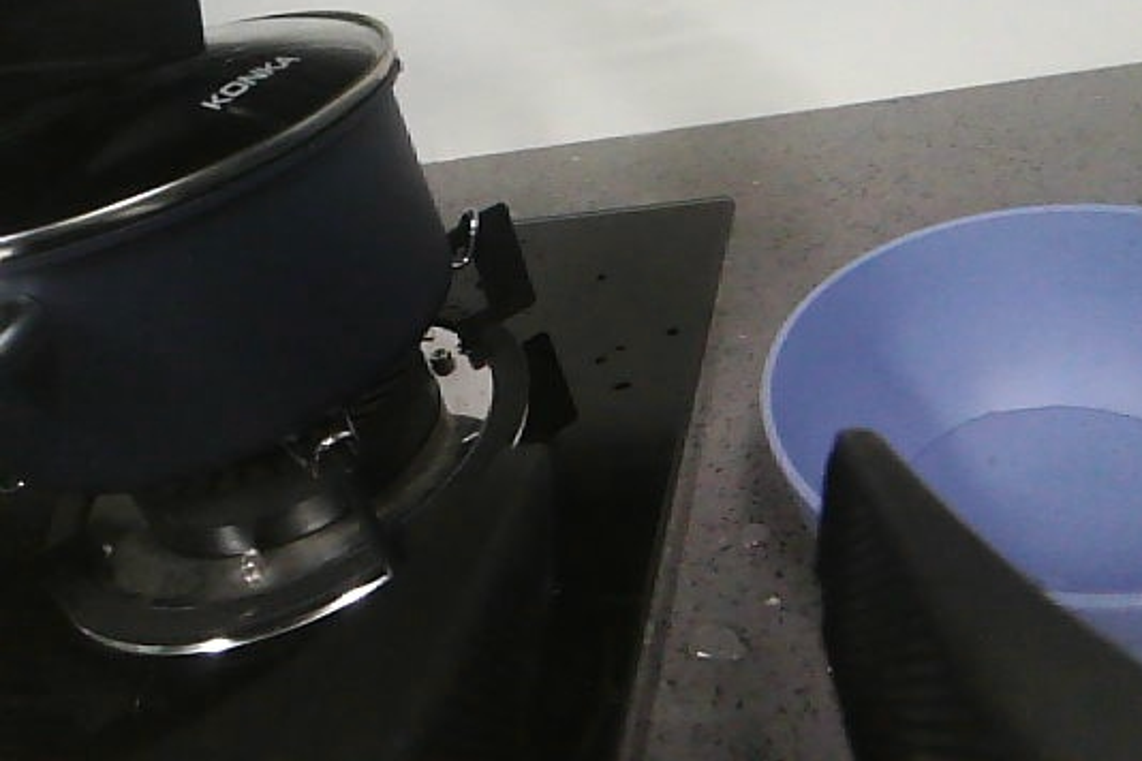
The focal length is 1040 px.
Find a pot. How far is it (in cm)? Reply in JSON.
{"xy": [225, 259], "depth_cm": 28.6}
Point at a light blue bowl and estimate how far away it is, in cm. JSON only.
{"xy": [1123, 387], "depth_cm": 32.4}
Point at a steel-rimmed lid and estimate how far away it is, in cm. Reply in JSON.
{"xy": [101, 152], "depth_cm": 29.0}
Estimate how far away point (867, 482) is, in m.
0.100
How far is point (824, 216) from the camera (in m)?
0.498
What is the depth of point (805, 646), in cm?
29.2
